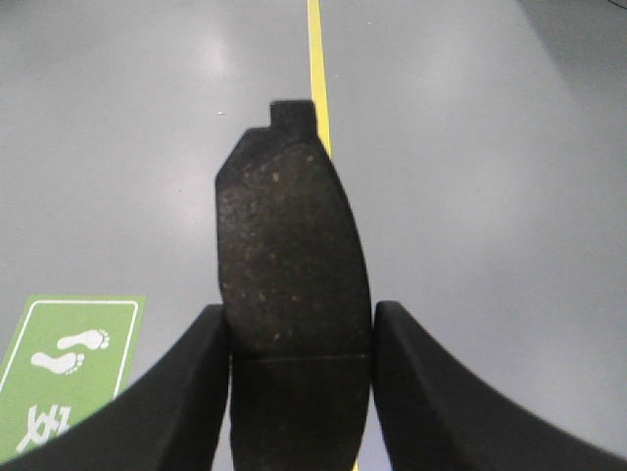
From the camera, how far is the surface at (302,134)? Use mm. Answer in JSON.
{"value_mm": 116}
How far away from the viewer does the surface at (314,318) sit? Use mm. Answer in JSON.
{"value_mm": 115}
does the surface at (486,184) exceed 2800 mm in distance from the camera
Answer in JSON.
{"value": false}
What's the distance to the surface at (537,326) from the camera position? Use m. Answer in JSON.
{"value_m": 1.152}
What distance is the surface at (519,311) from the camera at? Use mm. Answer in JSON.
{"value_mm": 1168}
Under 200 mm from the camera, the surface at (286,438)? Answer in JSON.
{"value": true}
